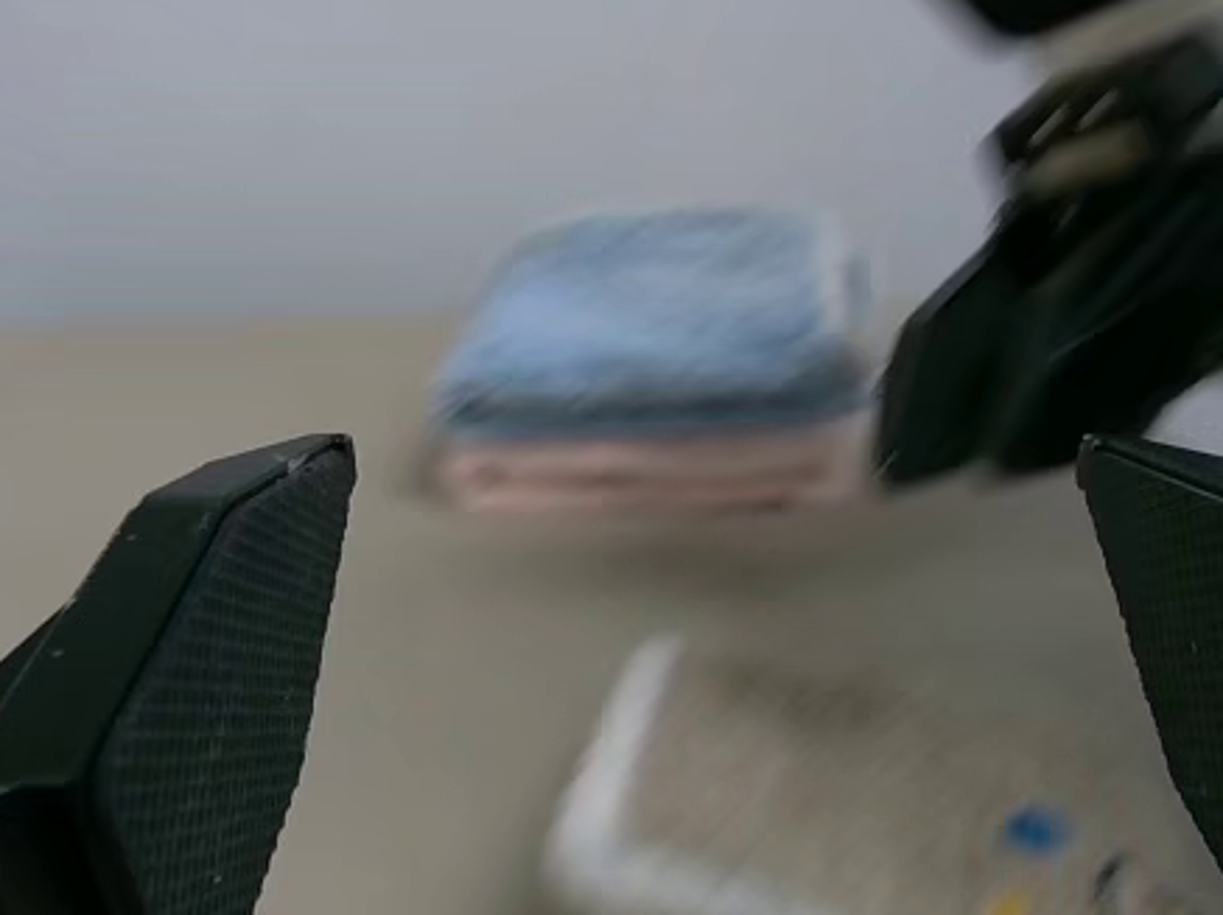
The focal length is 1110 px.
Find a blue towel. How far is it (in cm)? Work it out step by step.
Position in the image: (678, 320)
Opposite edges: (469, 328), (863, 317)
Apparent span = √((863 - 469)² + (328 - 317)²) = 394 px
Actual span ≈ 13.9 cm
Depth = focal length · actual span / apparent span = 1110 · 13.9 / 394 = 39.2 cm
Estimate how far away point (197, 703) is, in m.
0.068
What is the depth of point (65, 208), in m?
0.792
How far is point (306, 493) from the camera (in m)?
0.091
